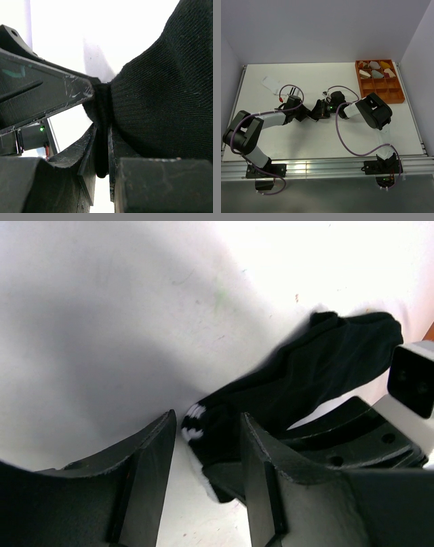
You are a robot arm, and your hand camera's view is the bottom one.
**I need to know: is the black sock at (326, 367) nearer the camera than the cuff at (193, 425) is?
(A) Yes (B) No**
(B)

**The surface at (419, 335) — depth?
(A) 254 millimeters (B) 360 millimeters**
(B)

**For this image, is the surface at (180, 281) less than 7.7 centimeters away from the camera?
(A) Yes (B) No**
(B)

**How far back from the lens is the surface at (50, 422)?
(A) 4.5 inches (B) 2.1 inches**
(A)

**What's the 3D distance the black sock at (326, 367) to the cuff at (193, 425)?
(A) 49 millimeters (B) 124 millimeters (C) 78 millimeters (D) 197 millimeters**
(B)

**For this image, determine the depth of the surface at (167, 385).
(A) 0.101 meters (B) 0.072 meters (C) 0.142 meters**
(C)

